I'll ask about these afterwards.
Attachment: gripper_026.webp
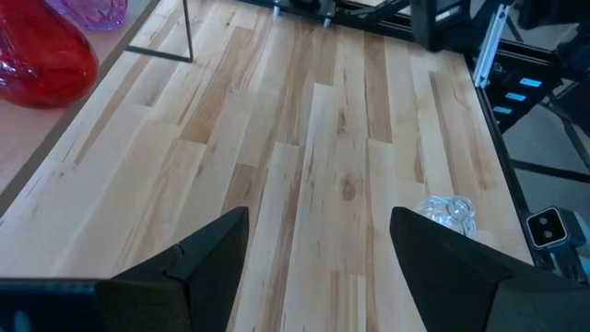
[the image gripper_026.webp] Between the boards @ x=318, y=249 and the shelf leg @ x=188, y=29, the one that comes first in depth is the boards.
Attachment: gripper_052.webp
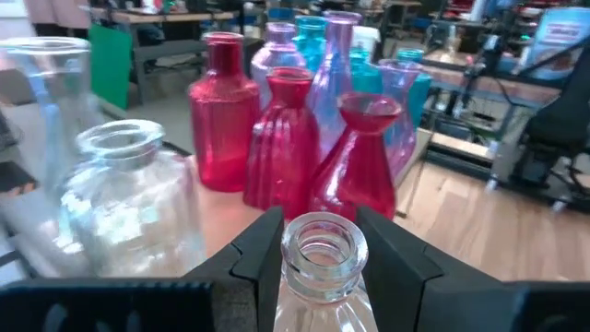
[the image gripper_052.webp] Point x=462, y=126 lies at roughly 234.5 cm from the camera.
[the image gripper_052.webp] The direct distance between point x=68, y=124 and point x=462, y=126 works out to 262.6 cm.
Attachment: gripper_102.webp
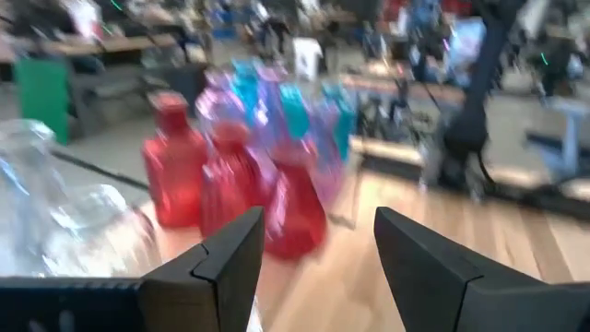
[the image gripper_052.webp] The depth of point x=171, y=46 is 324.3 cm.
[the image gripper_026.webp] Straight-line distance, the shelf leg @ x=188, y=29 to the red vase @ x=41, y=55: 28.1 cm.
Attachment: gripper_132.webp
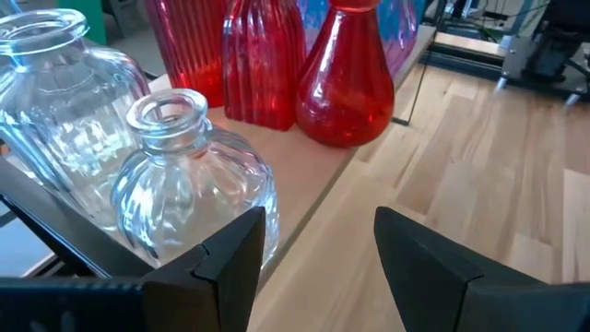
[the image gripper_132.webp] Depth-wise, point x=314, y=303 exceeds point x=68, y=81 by 15.8 cm.
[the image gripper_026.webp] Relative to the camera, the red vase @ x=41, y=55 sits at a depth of 19.2 cm.
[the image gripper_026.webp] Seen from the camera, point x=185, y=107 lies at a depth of 43.1 cm.
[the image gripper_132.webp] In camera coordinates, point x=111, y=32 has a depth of 291.1 cm.
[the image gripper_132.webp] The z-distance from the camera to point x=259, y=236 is 9.3 cm.
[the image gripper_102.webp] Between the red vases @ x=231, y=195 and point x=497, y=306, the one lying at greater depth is the red vases @ x=231, y=195.
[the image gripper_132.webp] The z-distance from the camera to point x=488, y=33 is 219.8 cm.
